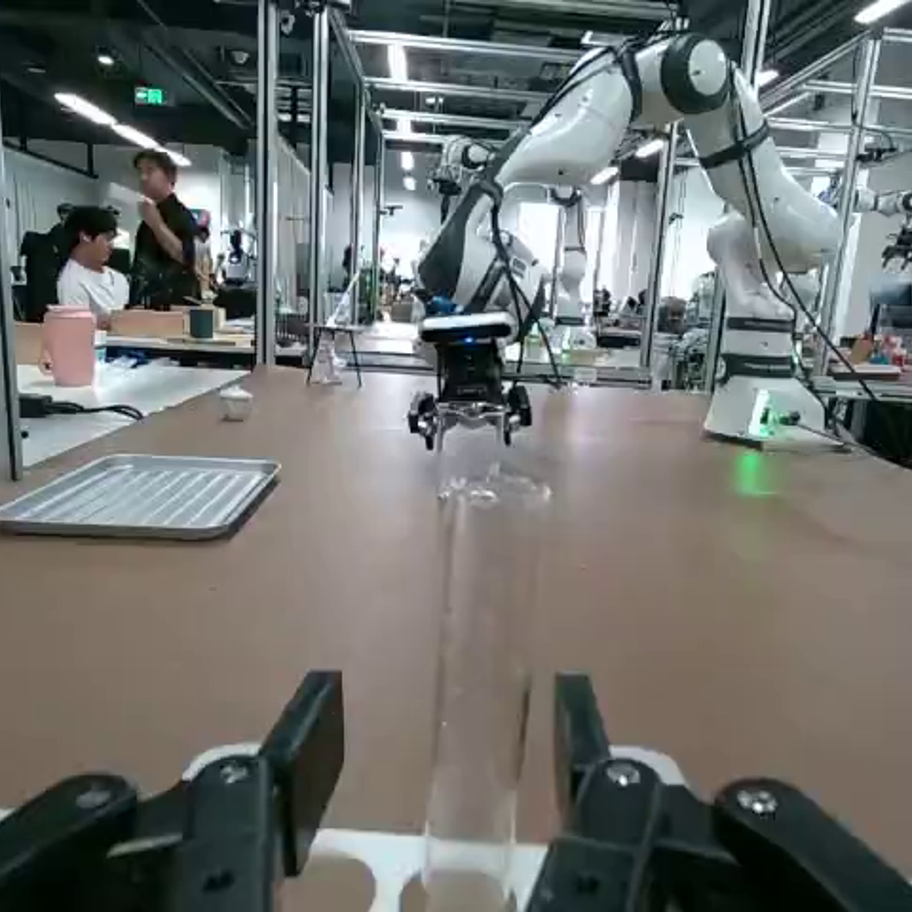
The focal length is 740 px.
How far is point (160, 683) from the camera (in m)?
0.394
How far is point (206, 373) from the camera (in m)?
1.788
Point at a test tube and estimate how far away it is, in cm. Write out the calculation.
Position in the image: (493, 508)
Opposite edges: (439, 660), (528, 664)
Size in pixels = √((528 − 439)² + (664 − 660)²) = 89 px
Real size ≈ 1.7 cm
Depth = focal length × real size / size in pixels = 740 × 1.7 / 89 = 14.1 cm
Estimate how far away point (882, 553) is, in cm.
69.8
